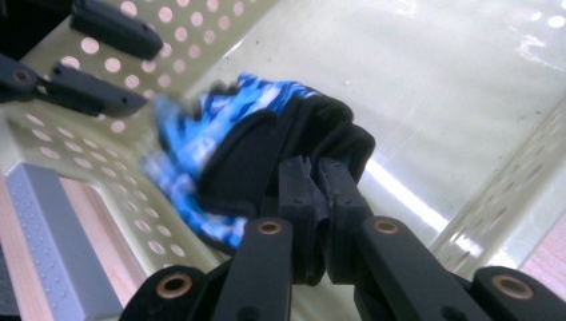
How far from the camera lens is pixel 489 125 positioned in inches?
5.85

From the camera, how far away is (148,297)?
5.5cm

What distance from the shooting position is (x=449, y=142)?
152mm

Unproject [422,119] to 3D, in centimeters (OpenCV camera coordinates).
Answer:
(7.8, -2.3, 16.1)

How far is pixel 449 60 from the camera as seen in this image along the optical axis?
169 mm

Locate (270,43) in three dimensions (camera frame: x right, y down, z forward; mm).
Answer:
(-9, -87, 215)

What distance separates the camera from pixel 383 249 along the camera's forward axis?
0.211 ft

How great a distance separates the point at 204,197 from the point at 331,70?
0.119 metres

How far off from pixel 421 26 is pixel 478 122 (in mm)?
74

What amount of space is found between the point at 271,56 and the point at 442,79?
11.3 centimetres

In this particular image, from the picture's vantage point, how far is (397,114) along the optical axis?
16.7cm

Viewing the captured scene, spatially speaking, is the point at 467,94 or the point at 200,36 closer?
the point at 467,94

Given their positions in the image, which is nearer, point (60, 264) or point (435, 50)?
point (60, 264)

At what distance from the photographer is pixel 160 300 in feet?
0.178

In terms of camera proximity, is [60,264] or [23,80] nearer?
[60,264]

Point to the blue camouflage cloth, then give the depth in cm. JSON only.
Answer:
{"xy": [202, 142], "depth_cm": 16.0}

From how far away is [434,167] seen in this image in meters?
0.149

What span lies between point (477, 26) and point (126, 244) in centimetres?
22.3
